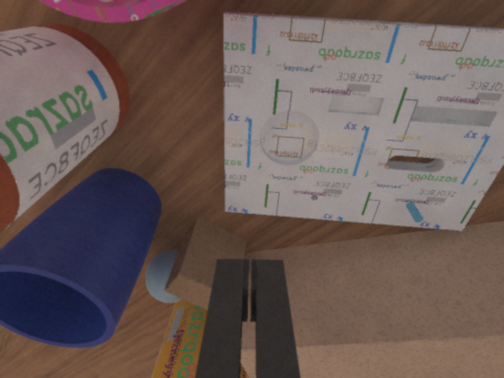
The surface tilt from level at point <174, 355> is 90 degrees.
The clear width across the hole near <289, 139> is 4cm.
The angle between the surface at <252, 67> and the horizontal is 0 degrees.
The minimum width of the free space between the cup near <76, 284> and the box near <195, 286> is 2cm.
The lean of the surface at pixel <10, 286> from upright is 1 degree.
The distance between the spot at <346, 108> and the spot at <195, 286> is 15cm.
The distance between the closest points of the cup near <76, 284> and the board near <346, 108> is 5cm.
